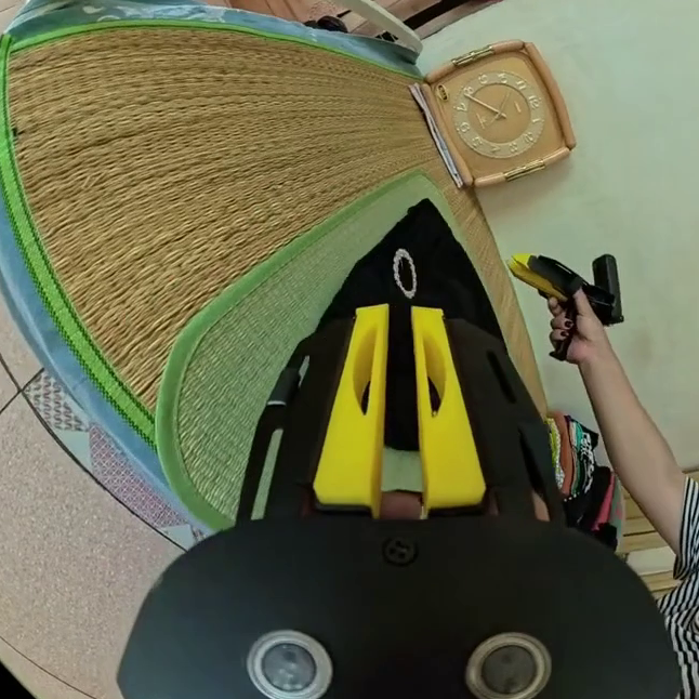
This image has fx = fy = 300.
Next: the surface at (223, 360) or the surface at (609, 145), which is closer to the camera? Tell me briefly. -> the surface at (223, 360)
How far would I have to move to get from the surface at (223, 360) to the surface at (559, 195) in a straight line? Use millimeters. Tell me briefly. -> Close to 1217 millimeters.
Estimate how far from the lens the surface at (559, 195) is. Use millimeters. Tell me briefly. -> About 855 millimeters.
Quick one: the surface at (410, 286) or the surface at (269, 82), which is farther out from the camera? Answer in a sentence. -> That would be the surface at (410, 286).
